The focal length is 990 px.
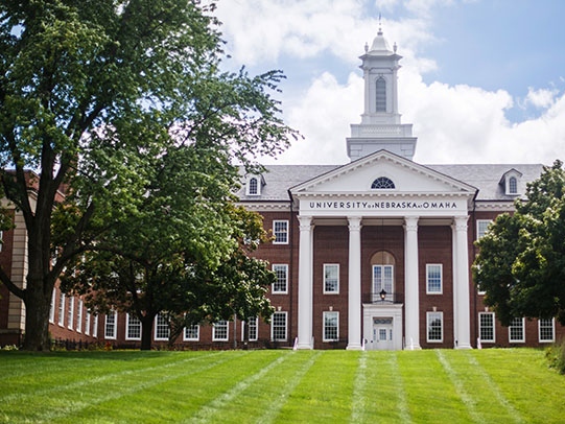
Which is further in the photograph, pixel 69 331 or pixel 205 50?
pixel 69 331

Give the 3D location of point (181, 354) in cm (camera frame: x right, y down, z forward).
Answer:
(-330, 465, 3247)

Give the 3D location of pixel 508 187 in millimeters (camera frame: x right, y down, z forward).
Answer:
(15526, -1689, 68156)

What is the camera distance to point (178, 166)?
31.7 metres

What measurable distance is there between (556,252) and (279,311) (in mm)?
32471

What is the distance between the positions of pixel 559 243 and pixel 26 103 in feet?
64.4

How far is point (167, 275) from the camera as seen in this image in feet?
143

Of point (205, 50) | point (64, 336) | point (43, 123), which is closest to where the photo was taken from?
point (43, 123)

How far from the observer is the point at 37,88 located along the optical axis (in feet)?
96.9

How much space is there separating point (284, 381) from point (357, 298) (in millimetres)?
37680

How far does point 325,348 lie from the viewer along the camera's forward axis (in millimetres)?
64584

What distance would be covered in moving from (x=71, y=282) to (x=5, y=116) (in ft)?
56.4

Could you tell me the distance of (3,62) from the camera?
30416 millimetres

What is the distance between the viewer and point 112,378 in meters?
23.2

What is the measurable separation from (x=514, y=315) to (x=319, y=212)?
2144 centimetres

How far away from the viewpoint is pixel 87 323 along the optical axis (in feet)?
205

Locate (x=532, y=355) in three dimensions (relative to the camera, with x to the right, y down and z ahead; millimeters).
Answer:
(7982, 4593, 31652)

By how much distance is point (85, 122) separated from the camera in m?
31.5

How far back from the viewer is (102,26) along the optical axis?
30657 millimetres

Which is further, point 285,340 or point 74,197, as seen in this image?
point 285,340

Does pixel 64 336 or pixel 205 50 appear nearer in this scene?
pixel 205 50

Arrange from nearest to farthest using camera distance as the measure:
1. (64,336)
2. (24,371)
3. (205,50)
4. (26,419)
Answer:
(26,419)
(24,371)
(205,50)
(64,336)

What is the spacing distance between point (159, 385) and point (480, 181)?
51.2m
